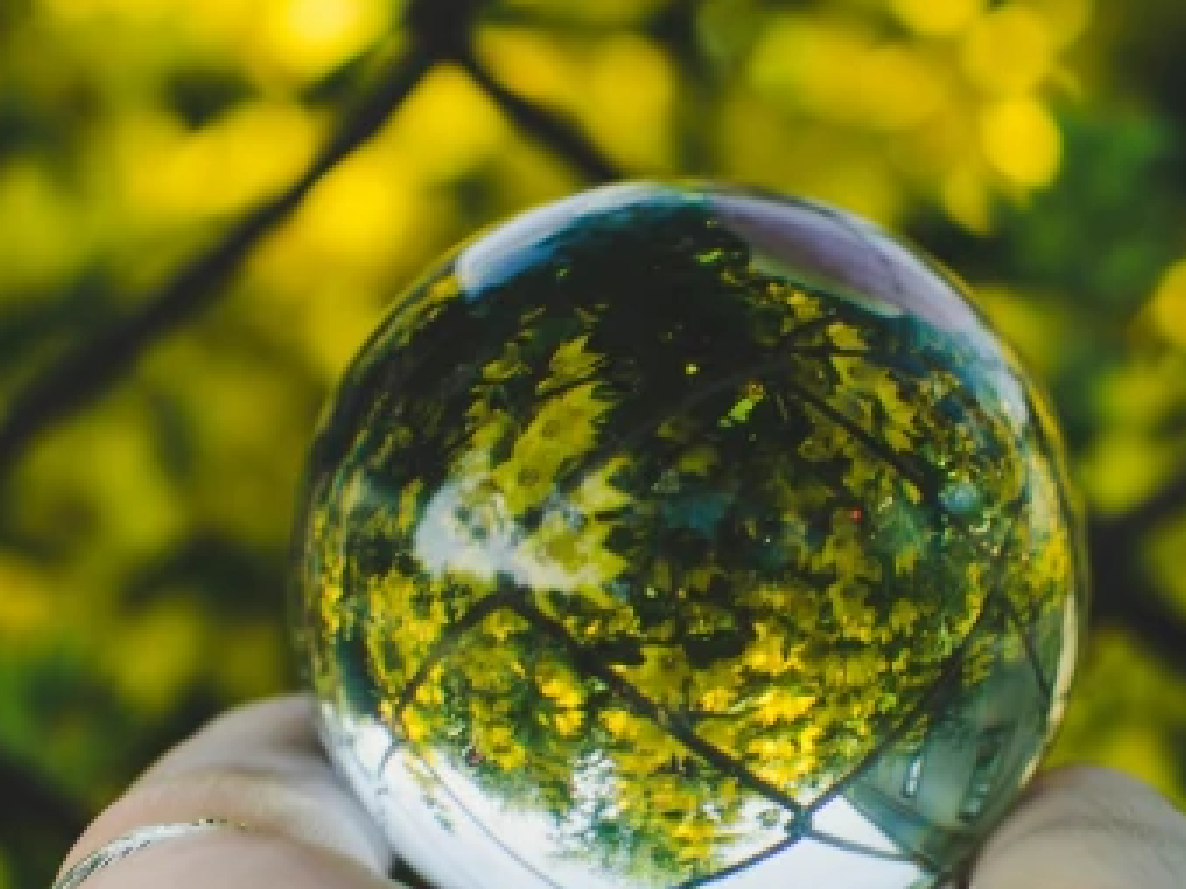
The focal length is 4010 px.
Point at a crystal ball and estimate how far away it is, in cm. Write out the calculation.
Pixel: (687, 568)
Edges: (302, 554), (1079, 582)
Apparent size = sqrt((1079 - 302)^2 + (582 - 554)^2) = 778 px
Real size ≈ 5.7 cm
Distance = focal length * real size / apparent size = 4010 * 5.7 / 778 = 29.4 cm
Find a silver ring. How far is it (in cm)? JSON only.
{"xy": [124, 852], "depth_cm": 30.5}
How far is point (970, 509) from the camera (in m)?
0.299
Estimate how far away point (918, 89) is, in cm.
39.5
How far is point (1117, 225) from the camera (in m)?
0.379
